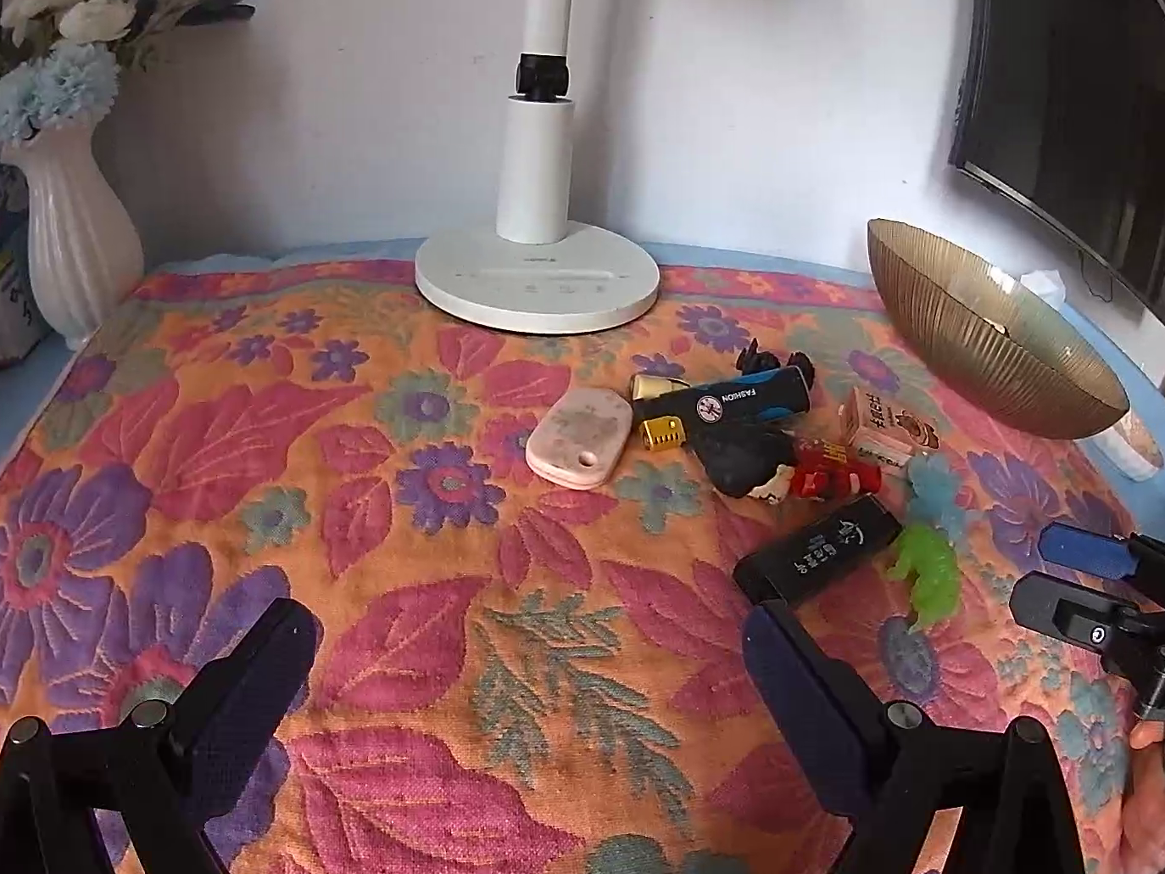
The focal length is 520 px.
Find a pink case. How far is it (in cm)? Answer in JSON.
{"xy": [579, 437], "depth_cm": 20.2}
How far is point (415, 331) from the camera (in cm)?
26.7
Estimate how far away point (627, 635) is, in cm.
15.2
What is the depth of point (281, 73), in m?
0.290
